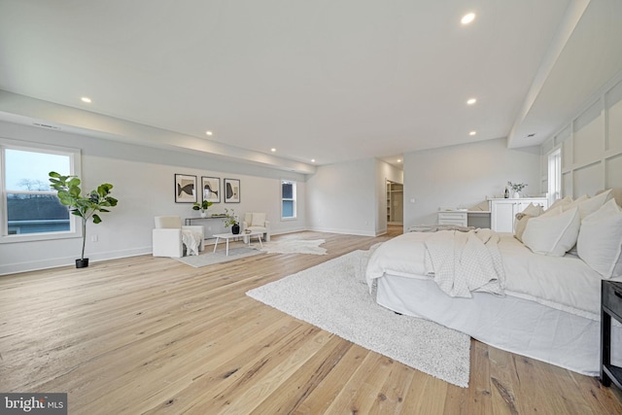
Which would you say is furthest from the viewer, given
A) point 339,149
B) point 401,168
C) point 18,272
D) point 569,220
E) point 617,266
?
point 401,168

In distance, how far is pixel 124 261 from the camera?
437 cm

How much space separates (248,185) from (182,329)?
18.7 feet

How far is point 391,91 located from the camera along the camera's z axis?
320 centimetres

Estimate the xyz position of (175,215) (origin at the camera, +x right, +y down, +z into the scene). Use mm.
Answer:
(-3457, 198, 5586)

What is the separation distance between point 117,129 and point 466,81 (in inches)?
233

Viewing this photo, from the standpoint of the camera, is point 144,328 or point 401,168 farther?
point 401,168

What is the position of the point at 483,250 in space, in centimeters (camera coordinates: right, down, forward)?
(144, 36, 183)

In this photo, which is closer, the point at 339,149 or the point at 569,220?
the point at 569,220

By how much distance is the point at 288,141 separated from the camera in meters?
5.70

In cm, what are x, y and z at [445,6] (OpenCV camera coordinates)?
(111, -167, 181)

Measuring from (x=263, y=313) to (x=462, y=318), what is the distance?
5.94 feet

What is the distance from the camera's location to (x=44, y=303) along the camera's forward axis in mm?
2520

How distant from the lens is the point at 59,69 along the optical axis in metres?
2.66

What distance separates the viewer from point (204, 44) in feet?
7.40

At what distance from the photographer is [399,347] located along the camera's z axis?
1.67 metres

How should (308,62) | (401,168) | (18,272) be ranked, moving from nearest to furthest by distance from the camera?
(308,62)
(18,272)
(401,168)

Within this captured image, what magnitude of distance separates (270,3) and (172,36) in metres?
1.08

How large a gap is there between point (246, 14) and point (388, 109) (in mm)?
2676

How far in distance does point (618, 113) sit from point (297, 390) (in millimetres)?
3930

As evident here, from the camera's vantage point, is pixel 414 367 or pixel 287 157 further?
pixel 287 157

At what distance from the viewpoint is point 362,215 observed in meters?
7.76

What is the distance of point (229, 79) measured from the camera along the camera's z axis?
9.47 feet
